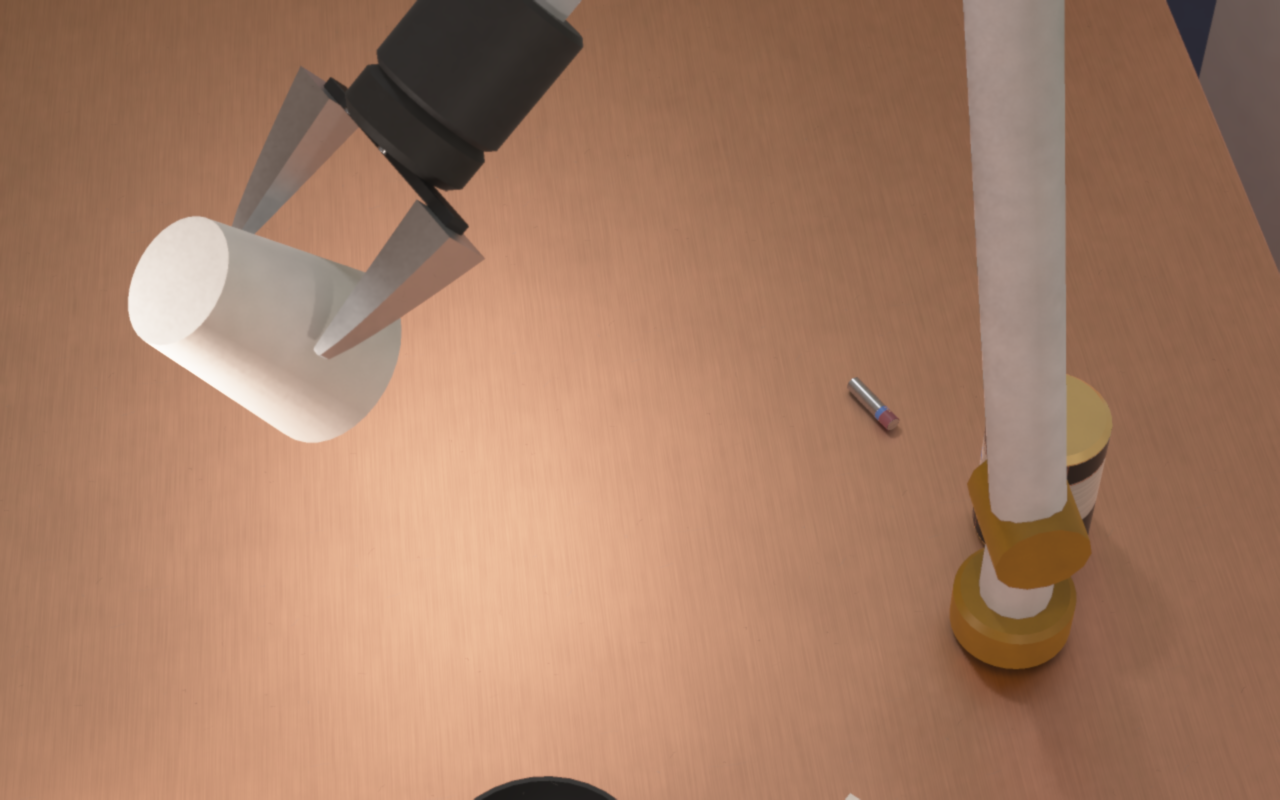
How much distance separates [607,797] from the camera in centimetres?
119.8

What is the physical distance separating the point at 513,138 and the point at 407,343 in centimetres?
21.3

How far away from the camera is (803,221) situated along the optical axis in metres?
1.552

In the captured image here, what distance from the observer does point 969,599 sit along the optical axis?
1.298m

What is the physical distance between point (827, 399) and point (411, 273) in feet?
1.816

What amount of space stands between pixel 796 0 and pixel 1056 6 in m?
0.798

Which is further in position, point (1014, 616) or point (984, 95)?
point (1014, 616)

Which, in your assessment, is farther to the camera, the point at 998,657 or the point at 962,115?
the point at 962,115

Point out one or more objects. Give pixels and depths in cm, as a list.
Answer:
- battery [873, 403]: 142.9 cm

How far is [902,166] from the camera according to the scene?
1.585 metres

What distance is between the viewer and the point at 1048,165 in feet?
3.264

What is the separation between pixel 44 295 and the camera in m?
1.526

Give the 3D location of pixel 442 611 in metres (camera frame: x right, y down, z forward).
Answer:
(-0.123, 0.132, 1.345)

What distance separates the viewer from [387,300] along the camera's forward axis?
3.119 feet

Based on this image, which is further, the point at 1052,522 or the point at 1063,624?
the point at 1063,624

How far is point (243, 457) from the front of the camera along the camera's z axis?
142.8cm

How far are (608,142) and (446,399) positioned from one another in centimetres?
26.9

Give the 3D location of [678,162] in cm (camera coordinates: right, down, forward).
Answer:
(2.8, -17.6, 159.4)
